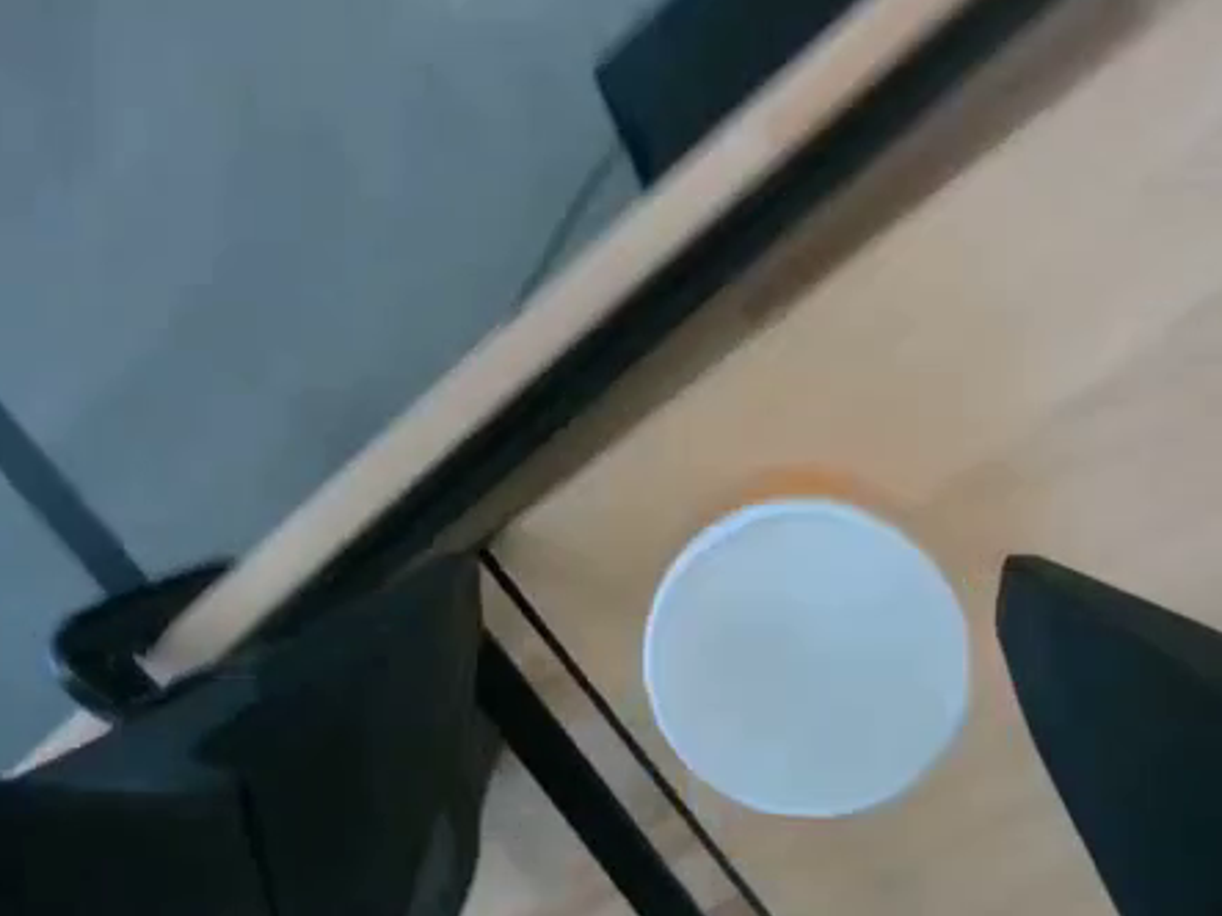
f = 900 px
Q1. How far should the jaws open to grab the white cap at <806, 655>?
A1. Around 5 cm.

